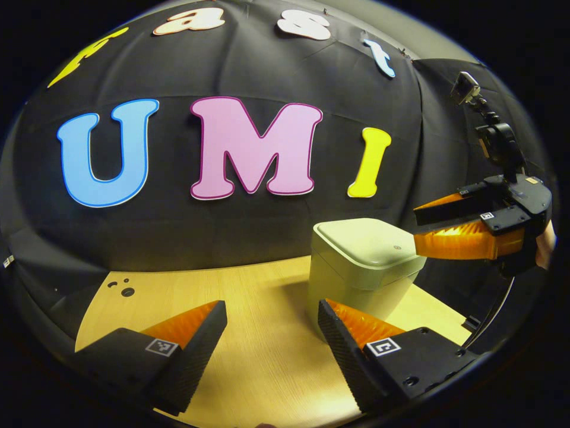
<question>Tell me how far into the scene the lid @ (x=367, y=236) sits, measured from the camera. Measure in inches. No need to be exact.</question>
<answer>The lid @ (x=367, y=236) sits about 13 in away.</answer>
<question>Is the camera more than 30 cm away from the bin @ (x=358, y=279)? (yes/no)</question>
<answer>No.</answer>
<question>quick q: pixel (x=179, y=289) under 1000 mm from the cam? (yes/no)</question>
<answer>Yes.</answer>
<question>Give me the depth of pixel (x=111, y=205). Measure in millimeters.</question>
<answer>Roughly 332 mm.</answer>
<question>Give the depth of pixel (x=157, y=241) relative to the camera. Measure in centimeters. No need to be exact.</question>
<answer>It's roughly 46 cm from the lens.</answer>
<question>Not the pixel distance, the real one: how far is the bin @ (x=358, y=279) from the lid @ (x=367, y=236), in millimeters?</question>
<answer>I get 115 mm.</answer>
